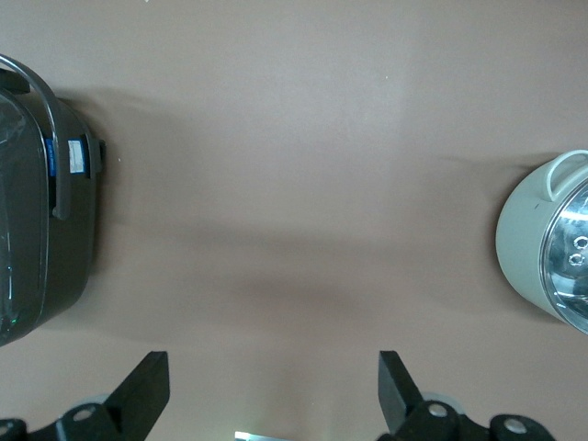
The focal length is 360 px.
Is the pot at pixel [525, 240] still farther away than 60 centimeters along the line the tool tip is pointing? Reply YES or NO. NO
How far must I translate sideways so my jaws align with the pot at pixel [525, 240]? 31.4 centimeters to the right
